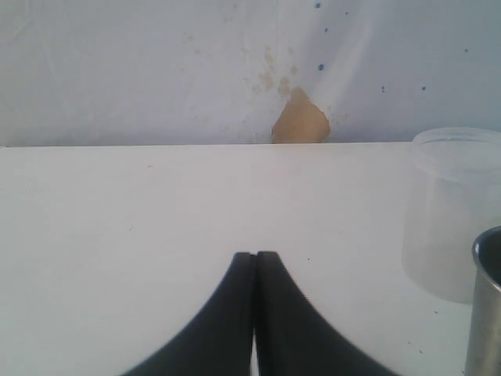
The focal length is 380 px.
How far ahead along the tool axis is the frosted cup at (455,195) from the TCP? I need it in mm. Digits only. 192
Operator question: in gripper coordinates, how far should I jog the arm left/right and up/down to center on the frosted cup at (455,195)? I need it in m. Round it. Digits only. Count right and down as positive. [+0.17, +0.06]
